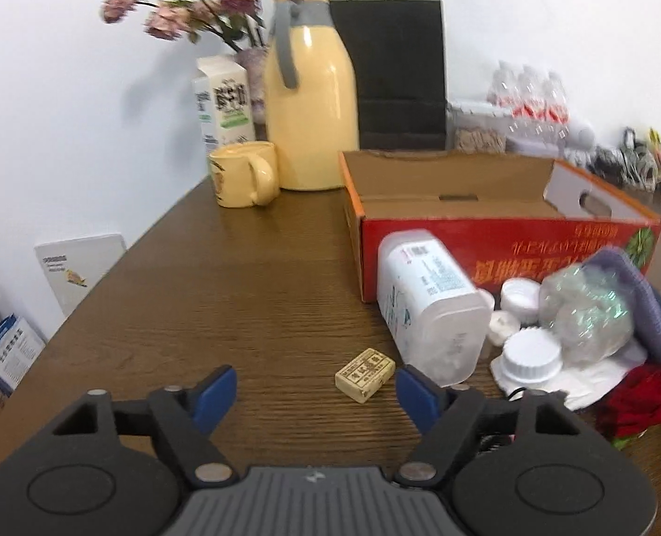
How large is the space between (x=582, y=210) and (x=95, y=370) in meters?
0.564

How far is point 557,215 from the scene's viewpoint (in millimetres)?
417

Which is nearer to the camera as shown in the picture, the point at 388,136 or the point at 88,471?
the point at 88,471

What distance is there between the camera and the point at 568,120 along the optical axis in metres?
0.602

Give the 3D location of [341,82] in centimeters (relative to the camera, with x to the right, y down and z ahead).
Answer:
(1.8, -26.8, 45.4)

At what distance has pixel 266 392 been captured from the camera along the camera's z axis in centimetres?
20.2

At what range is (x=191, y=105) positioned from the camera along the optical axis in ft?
2.238

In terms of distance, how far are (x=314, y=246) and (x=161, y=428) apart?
0.298 m

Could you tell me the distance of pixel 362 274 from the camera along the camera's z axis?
255 millimetres

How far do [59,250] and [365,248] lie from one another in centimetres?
110.7

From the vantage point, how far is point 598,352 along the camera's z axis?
0.153 metres

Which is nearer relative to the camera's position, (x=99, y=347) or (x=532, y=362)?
(x=532, y=362)

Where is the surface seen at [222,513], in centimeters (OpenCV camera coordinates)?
(-1.7, 4.0, 4.5)

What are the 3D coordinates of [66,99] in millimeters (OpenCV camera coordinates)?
(-694, -465, 651)

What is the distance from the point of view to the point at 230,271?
0.329 meters

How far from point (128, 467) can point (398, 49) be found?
0.655m

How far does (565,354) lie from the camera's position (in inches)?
6.64

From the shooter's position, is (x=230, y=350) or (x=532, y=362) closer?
(x=532, y=362)

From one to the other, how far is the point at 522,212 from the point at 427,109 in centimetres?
26.9

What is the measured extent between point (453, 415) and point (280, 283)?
237 millimetres

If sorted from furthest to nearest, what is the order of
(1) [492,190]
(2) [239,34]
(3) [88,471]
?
(2) [239,34] → (1) [492,190] → (3) [88,471]

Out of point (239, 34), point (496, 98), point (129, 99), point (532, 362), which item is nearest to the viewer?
point (532, 362)

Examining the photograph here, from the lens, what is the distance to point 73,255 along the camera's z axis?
0.889m
